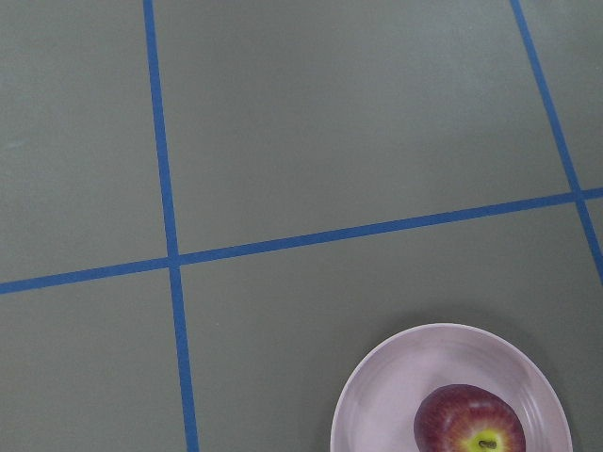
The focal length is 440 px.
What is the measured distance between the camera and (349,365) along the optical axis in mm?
400

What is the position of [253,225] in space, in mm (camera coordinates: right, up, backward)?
(-47, 2, -428)

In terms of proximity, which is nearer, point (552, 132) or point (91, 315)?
point (91, 315)

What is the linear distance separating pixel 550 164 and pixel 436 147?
118mm

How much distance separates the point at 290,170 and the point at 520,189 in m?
0.23

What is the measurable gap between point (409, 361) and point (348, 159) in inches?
7.97

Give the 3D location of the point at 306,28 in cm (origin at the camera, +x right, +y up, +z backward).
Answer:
(0.6, 21.8, -47.8)

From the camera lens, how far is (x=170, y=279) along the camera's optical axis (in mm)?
414

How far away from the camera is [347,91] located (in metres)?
0.46

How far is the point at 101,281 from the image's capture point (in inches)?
16.25

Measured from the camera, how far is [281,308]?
16.15 inches

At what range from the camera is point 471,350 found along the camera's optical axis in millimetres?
395

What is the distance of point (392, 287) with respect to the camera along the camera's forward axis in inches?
16.39

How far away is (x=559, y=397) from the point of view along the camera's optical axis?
0.40m

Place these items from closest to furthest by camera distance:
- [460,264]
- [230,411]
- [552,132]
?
[230,411] → [460,264] → [552,132]

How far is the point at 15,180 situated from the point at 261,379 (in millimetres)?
312

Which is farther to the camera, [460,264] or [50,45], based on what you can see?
[50,45]

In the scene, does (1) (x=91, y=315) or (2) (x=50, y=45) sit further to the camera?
(2) (x=50, y=45)

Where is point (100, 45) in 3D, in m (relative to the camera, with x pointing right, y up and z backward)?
(-0.216, 0.196, -0.469)

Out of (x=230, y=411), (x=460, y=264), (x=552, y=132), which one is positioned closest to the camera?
(x=230, y=411)

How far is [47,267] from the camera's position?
1.361 ft

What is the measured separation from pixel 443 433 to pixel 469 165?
257mm

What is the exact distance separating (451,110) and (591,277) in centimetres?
21.3
